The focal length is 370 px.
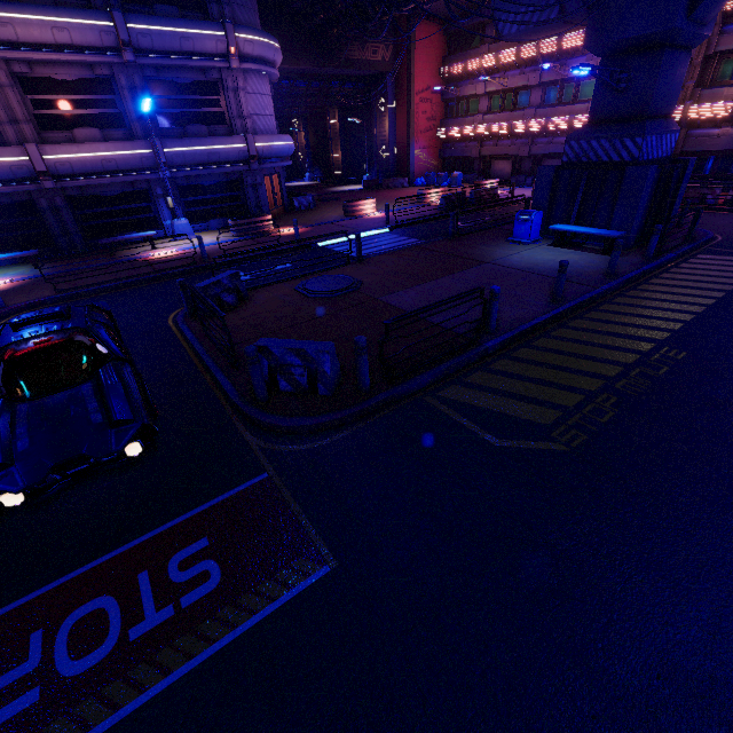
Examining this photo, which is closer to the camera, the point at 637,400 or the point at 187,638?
the point at 187,638

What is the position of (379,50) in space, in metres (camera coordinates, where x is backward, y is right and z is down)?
(-31.36, 1.13, -27.00)

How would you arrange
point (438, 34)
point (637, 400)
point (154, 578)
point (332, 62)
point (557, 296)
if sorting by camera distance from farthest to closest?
point (438, 34), point (332, 62), point (557, 296), point (637, 400), point (154, 578)

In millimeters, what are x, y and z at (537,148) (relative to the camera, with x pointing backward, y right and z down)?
(-29156, 13621, -17357)

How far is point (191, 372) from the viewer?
8070 millimetres

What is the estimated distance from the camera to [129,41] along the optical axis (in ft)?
53.2

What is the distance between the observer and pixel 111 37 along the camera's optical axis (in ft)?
52.2

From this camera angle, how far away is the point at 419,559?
4172 mm

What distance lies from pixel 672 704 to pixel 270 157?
2567cm

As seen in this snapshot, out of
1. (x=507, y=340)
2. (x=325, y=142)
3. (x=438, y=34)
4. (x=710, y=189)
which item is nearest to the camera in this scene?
(x=507, y=340)

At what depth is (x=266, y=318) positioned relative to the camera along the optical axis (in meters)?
9.91

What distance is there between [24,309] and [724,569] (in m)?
17.9

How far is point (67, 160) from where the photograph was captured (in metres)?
16.5

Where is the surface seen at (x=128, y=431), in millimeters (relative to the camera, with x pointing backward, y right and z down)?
(-5078, -3293, 897)

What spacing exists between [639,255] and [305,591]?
14.8 meters

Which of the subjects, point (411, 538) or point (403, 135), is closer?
point (411, 538)

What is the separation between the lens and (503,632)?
3510 millimetres

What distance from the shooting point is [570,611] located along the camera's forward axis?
11.9 ft

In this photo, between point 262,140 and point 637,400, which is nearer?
point 637,400

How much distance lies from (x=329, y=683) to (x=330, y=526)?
157cm

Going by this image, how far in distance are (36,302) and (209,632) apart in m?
14.0

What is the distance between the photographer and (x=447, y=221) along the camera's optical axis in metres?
21.0

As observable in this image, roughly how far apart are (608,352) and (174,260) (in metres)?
15.2
